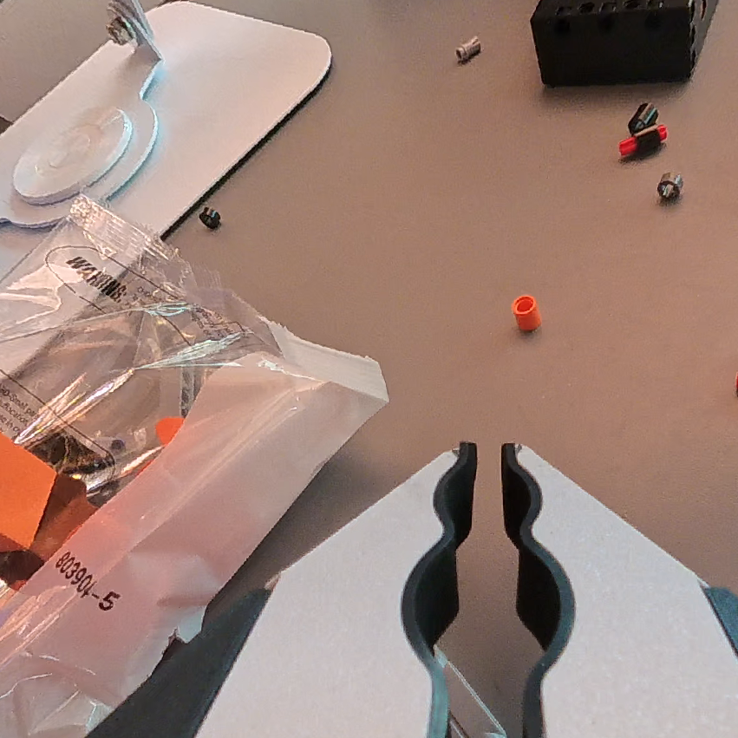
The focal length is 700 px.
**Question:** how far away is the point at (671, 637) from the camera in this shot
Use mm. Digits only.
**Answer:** 76

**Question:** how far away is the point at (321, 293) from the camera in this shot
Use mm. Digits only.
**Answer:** 273

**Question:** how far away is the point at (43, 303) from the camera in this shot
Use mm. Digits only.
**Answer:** 291

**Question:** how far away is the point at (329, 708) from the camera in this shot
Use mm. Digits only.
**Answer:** 73

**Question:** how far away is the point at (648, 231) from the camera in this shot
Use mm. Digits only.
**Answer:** 227

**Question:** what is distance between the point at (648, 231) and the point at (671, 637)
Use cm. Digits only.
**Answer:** 17.7

